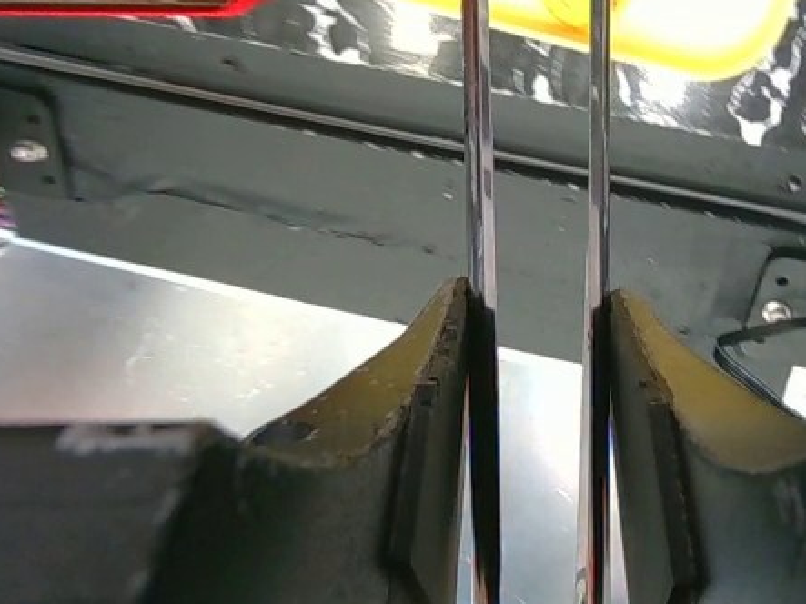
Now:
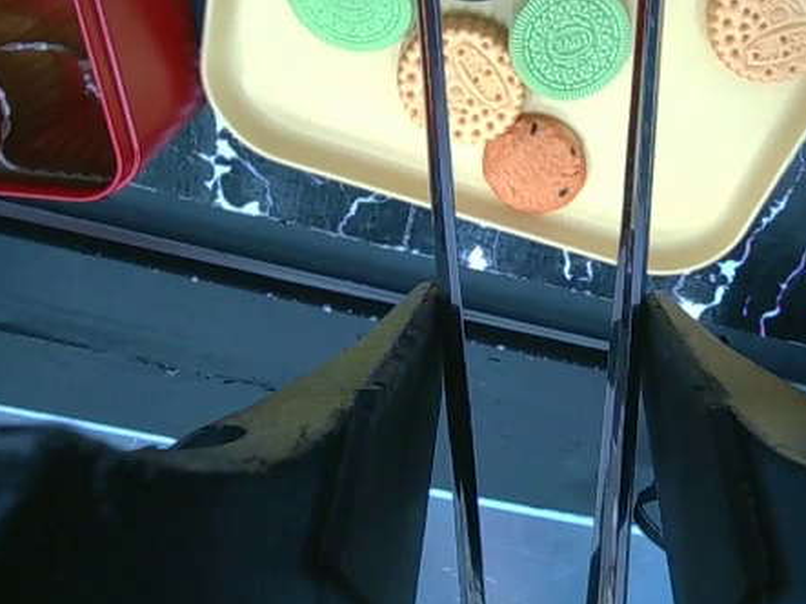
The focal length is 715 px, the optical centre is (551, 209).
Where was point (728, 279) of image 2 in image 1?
[783, 93]
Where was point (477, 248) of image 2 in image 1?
[542, 77]
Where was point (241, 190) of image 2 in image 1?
[341, 39]
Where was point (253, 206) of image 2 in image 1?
[353, 54]
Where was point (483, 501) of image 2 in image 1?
[573, 368]
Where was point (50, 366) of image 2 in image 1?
[201, 229]
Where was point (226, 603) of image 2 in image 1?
on the gripper
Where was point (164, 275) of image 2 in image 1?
[285, 131]
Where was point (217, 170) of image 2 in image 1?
[320, 21]
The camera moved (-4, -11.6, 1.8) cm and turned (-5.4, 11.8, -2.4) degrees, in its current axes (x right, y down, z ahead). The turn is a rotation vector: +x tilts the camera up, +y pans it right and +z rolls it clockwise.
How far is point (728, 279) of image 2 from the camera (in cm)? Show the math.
Same point in image 1: (783, 93)
Lens distortion: small
With the camera's turn undone = (783, 93) rotated by (5.4, -11.8, 2.4) degrees = (637, 36)
Parallax in y = 36 - 279 = -243 px
Pixels from centre = 36 - 209 = -173 px
Depth = (focal length * move down - pixels from centre * move ahead) / parallax = (715 * (-11.6) - (-173) * 1.8) / (-243) = (-8294 - (-311.4)) / (-243) = -7982.6 / (-243) = 32.9 cm
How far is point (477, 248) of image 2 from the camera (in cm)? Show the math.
Same point in image 1: (542, 77)
Lens distortion: small
With the camera's turn undone = (542, 77) rotated by (5.4, -11.8, 2.4) degrees = (398, -2)
Parallax in y = -2 - 248 = -250 px
Pixels from centre = -2 - 209 = -211 px
Depth = (focal length * move down - pixels from centre * move ahead) / parallax = (715 * (-11.6) - (-211) * 1.8) / (-250) = (-8294 - (-379.8)) / (-250) = -7914.2 / (-250) = 31.7 cm
